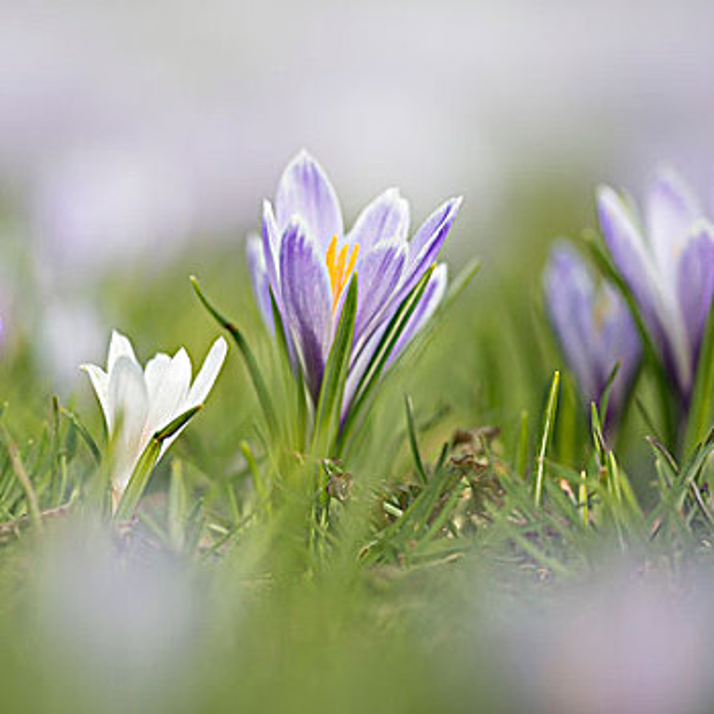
the purple petal located at (307,302) camera distance (centimeters): 45.7
less depth (the blurred flower in background located at (592,329) vs the white crocus flower located at (147,398)): white crocus flower
depth of the clump of crocus located at (345,276) (centimeters): 47.1
spatial distance the purple petal located at (307,302) to pixel (682,547) (centimeters): 10.3
pixel (641,527) camera depth (centimeters): 44.7
